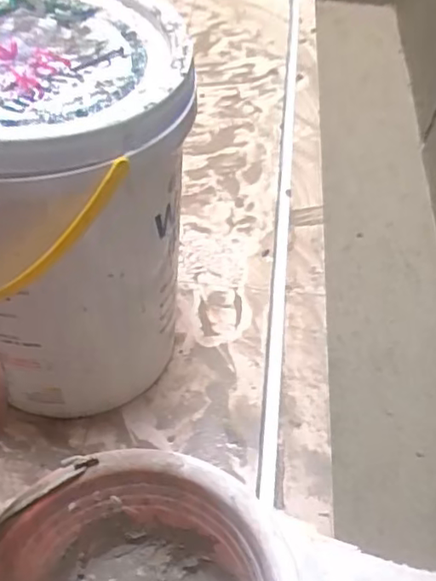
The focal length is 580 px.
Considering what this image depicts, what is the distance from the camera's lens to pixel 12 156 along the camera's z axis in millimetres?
434

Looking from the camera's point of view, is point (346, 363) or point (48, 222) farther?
point (346, 363)

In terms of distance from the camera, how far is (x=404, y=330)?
878 mm

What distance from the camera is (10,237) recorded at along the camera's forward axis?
1.610ft

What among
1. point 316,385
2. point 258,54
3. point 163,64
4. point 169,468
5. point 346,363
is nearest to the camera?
point 169,468

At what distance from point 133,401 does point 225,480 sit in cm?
26.6

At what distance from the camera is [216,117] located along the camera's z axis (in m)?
1.203

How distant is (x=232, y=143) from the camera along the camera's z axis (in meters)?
1.135

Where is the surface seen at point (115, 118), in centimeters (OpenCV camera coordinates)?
(-7.6, -12.3, 46.9)

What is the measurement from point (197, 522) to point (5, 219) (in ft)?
0.992

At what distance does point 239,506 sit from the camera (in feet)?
1.500

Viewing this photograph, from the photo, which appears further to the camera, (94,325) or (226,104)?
(226,104)

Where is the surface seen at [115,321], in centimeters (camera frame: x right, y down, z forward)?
(-10.4, 3.5, 59.7)

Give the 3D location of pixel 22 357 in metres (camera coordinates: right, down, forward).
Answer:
(-0.203, 0.072, 0.604)

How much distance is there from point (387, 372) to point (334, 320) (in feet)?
0.369

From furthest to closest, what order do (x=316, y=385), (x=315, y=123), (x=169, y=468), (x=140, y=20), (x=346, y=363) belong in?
(x=315, y=123)
(x=346, y=363)
(x=316, y=385)
(x=140, y=20)
(x=169, y=468)

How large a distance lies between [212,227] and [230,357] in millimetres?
269

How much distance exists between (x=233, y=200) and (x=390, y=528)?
23.29 inches

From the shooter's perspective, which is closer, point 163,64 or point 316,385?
point 163,64

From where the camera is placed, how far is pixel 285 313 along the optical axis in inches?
32.71

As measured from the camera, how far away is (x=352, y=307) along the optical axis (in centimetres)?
89.6

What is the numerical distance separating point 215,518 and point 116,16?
1.538ft

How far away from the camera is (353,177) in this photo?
1.198 metres
